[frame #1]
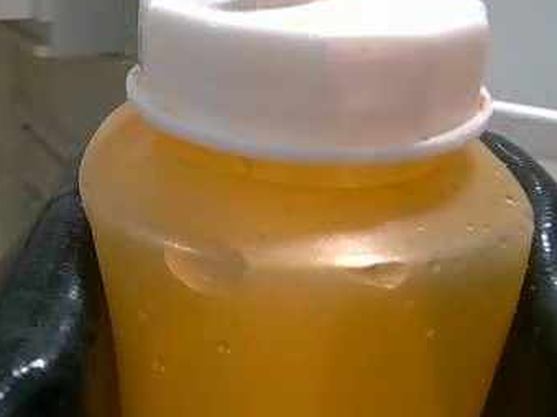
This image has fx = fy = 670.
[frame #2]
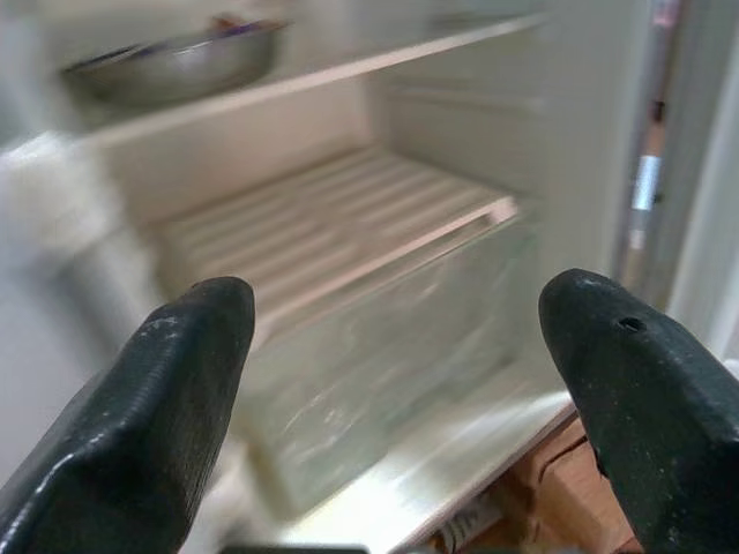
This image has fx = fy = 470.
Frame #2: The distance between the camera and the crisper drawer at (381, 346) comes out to 422 millimetres.
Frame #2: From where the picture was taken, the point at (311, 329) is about 359 millimetres away.
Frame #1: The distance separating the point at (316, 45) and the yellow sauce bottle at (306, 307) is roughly 22 millimetres.
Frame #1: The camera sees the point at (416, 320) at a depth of 60 millimetres.
